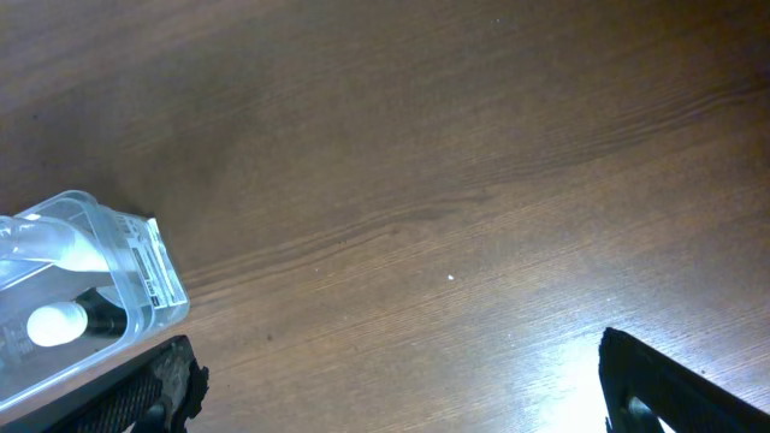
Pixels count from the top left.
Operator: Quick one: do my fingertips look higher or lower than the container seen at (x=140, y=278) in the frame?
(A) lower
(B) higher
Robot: A
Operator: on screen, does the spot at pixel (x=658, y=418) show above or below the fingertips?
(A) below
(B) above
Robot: A
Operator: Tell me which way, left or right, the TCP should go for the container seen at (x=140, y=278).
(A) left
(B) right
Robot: A
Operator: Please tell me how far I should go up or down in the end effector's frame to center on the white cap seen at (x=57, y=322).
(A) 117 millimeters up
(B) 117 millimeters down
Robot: B
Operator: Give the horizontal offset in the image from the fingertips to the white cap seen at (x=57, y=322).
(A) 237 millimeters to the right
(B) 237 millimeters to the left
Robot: B
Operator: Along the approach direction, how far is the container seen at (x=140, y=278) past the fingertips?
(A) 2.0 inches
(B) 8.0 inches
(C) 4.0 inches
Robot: B
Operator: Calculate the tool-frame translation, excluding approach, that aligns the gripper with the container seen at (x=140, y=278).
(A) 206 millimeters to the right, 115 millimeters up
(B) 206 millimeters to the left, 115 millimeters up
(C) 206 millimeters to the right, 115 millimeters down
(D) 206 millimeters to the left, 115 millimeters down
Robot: D
